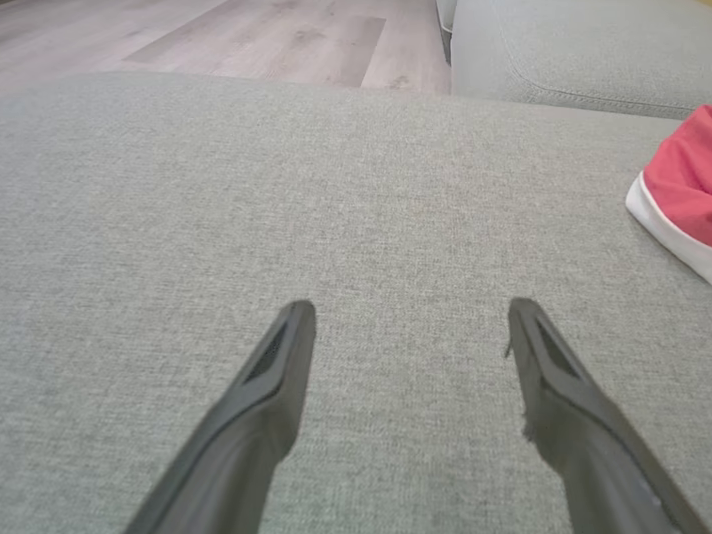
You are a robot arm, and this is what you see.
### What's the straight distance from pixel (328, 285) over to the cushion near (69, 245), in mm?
It's about 108 mm.

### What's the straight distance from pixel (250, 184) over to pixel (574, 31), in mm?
It's about 603 mm.

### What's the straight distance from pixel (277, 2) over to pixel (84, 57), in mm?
It's about 1028 mm.

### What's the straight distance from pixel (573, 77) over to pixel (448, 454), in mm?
It's about 544 mm.

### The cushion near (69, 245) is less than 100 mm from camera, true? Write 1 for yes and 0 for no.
0

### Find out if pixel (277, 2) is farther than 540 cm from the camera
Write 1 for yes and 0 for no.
0

